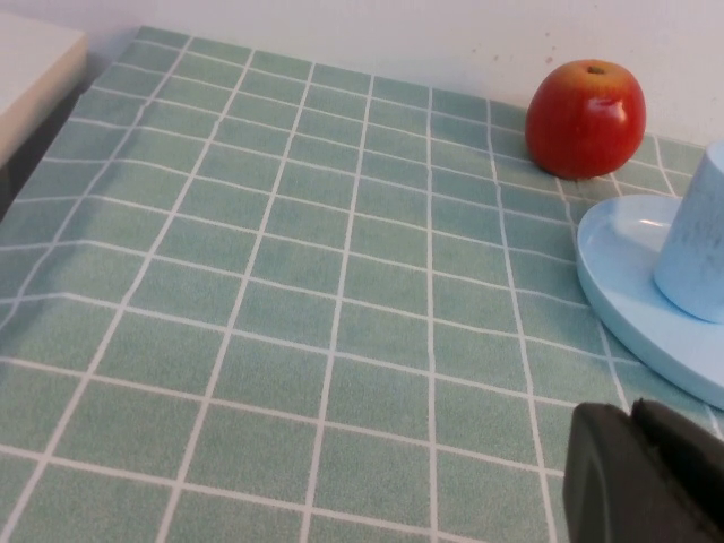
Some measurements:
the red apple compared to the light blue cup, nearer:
The light blue cup.
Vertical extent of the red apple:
0.075 metres.
